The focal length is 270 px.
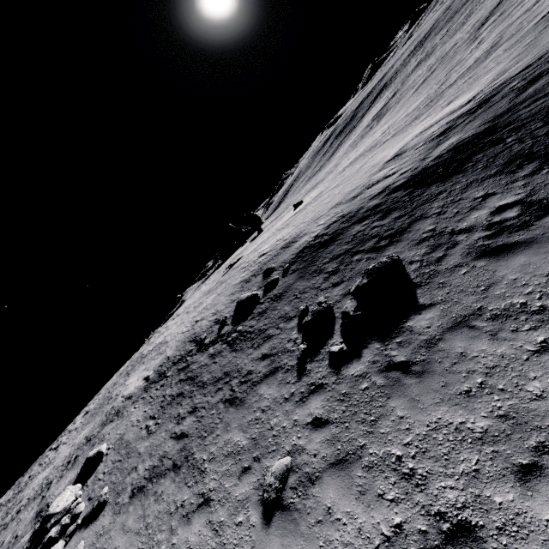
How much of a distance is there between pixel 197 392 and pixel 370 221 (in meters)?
11.4

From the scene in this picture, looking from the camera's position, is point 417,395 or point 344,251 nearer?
point 417,395

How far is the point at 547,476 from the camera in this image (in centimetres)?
384

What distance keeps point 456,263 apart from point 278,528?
7.90 m

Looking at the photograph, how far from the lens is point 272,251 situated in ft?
69.7

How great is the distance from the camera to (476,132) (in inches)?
504

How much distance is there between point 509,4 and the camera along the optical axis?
2534 centimetres

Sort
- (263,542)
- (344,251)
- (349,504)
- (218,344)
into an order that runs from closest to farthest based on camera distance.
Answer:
(349,504) < (263,542) < (344,251) < (218,344)

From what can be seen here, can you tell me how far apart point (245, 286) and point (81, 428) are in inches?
717

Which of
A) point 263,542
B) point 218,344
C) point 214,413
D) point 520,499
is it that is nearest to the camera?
point 520,499

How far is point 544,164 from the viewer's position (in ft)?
27.6

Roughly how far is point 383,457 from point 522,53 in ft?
72.8

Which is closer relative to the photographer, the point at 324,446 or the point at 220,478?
the point at 324,446

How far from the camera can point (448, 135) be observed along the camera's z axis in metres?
14.9

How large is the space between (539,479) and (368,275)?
6447 millimetres

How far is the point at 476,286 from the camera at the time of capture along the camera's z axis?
6.93 metres

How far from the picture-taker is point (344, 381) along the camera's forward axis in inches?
293

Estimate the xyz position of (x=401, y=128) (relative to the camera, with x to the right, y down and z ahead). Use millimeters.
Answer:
(11544, -13254, 24875)

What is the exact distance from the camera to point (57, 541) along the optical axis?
9.69m

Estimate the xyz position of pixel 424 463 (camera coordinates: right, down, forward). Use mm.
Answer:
(2678, 3383, 4910)

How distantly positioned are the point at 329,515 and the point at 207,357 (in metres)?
10.2

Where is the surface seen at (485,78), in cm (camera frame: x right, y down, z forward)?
(1314, -1218, 1706)
